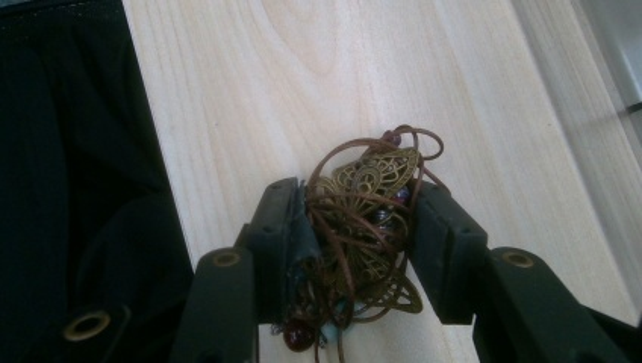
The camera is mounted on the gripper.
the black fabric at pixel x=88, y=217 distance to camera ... 8 inches
